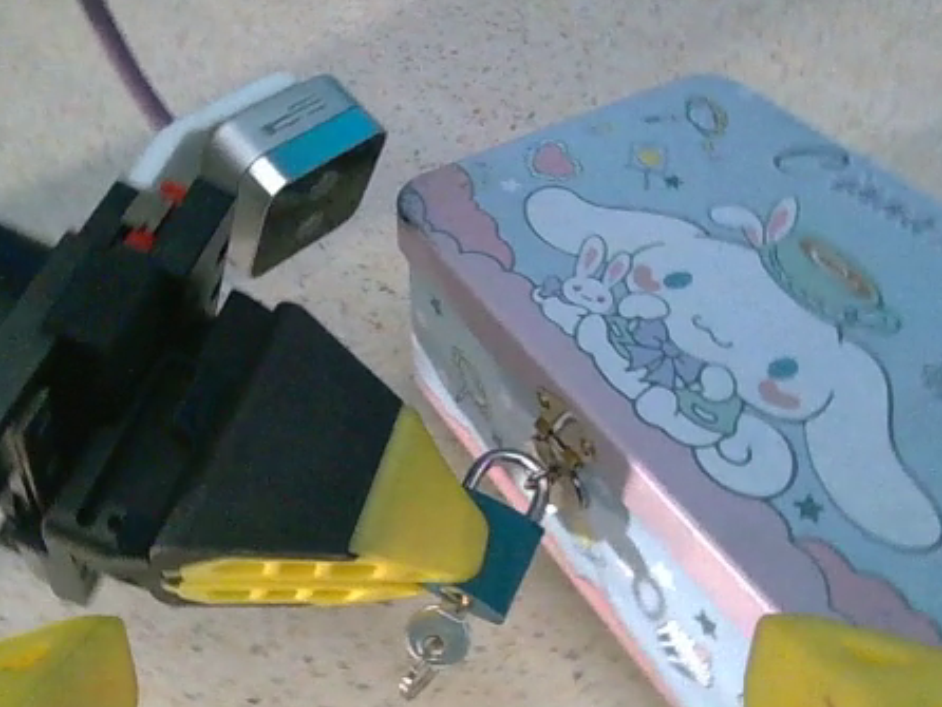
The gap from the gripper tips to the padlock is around 9.2 cm.
